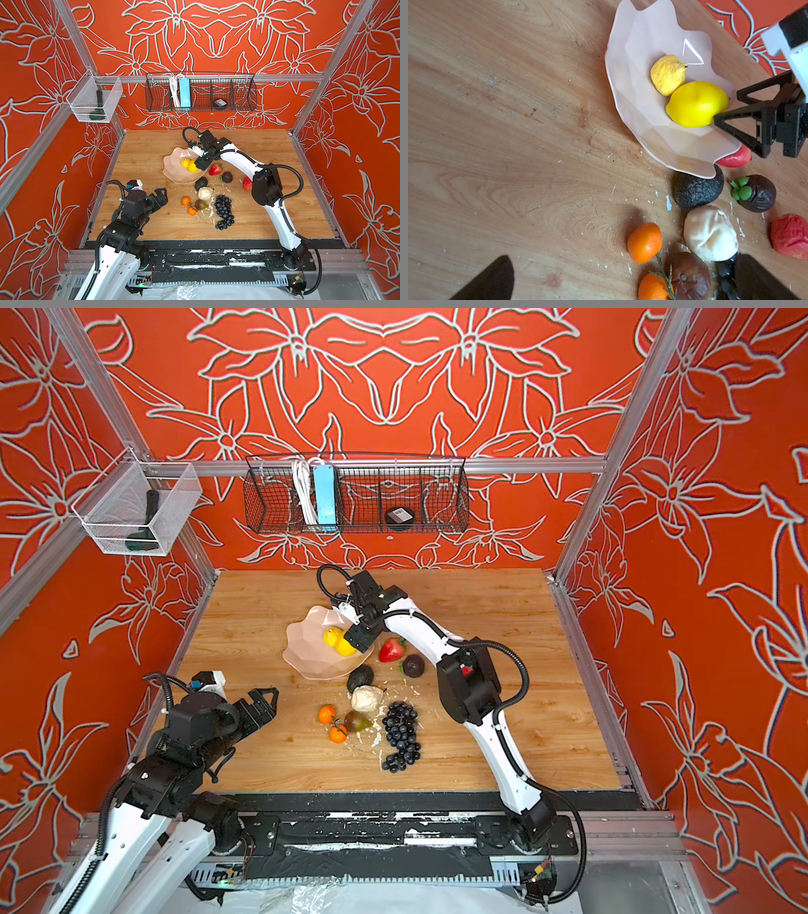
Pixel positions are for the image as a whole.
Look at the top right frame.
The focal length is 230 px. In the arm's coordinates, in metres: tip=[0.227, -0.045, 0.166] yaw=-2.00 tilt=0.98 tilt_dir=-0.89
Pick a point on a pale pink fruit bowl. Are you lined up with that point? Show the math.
Pale pink fruit bowl: at (622, 57)
Going straight down, the gripper lands at: (531, 247)
Error right in the picture ≈ 0.086 m
Error up in the picture ≈ 0.225 m
Picture right, in the arm's axes = (cos(yaw), sin(yaw)) = (cos(-2.00), sin(-2.00)) = (-0.416, -0.909)
Picture up, in the arm's axes = (-sin(yaw), cos(yaw)) = (0.909, -0.416)
Move = error right * picture right + error up * picture up = 0.086 * (-0.416, -0.909) + 0.225 * (0.909, -0.416) = (0.169, -0.172) m
New position = tip + move = (0.227, -0.045) + (0.169, -0.172) = (0.396, -0.217) m
Distance to move = sqrt(0.169^2 + (-0.172)^2) = 0.241 m
Lined up (within 0.02 m)? 0.241 >= 0.02, so no
